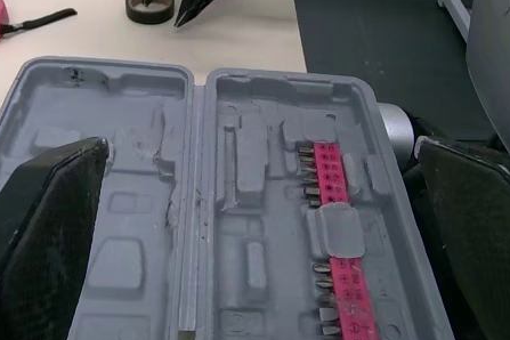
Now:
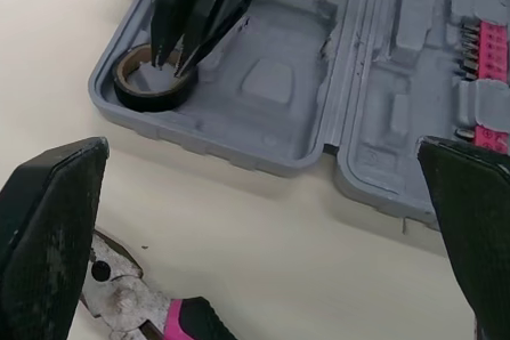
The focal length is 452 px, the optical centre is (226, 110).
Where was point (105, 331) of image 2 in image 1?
out of view
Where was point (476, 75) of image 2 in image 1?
[319, 201]
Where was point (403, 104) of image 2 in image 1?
[257, 252]
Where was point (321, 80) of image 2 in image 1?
[169, 252]
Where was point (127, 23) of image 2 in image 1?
out of view
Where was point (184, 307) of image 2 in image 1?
out of view
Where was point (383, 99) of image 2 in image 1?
[237, 252]
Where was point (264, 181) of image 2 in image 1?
out of view
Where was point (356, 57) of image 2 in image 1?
[199, 218]
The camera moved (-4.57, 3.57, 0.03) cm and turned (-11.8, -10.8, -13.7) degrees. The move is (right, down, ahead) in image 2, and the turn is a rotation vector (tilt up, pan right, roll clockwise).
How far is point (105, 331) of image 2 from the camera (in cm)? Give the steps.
In image 1: out of view, so can't triangulate
Depth ≈ 18.1 cm
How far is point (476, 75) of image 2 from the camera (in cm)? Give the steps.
In image 1: (319, 201)
Lens distortion: small
Corrected for the turn = (319, 201) rotated by (11.8, 10.8, 13.7) degrees = (394, 140)
Disparity in x = 394 - 476 = -82 px
Pixels from centre = 394 - 226 = 168 px
Depth = (focal length · move right - pixels from centre · move ahead) / disparity = (452 · (-4.57) - 168 · 0.03) / (-82) = (-2065.64 - 5.04) / (-82) = -2070.68 / (-82) = 25.3 cm
